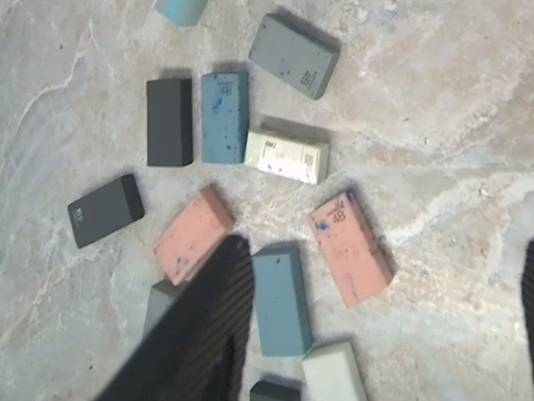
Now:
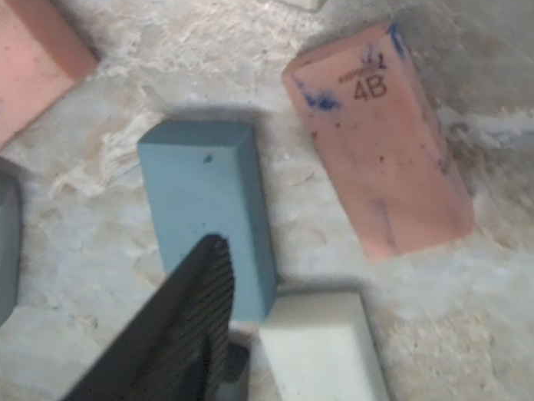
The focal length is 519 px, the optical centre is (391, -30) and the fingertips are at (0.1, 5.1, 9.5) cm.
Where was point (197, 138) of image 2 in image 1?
[274, 252]
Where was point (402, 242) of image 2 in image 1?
[360, 295]
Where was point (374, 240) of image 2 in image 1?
[348, 296]
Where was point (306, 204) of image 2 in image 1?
[322, 289]
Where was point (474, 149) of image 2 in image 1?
[390, 248]
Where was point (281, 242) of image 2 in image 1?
[313, 314]
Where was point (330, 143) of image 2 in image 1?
[326, 246]
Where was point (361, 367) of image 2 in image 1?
[350, 382]
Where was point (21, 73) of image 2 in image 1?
[204, 227]
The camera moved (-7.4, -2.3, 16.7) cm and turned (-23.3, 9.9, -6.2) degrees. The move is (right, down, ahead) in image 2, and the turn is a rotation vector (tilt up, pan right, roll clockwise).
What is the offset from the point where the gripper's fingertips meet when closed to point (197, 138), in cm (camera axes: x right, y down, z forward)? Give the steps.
Same point in image 1: (274, 252)
Lens distortion: small, but non-square pixels can throw off triangulation
Estimated depth ≈ 11.5 cm
Right of the camera ≈ -4.3 cm
Down from the camera ≈ 3.5 cm
From the fingertips = (right, down, depth) - fingertips = (-4.3, 3.5, 11.5) - (0.1, 5.1, 9.5) = (-4.4, -1.6, 2.0) cm
Would the fingertips close on that exact spot? no
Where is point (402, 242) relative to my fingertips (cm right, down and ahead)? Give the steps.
Same point in image 1: (360, 295)
Lens distortion: small, but non-square pixels can throw off triangulation
Estimated depth ≈ 11.0 cm
Right of the camera ≈ 0.3 cm
Down from the camera ≈ 5.4 cm
From the fingertips = (right, down, depth) - fingertips = (0.3, 5.4, 11.0) - (0.1, 5.1, 9.5) = (0.2, 0.3, 1.5) cm
Would the fingertips close on that exact spot? maybe
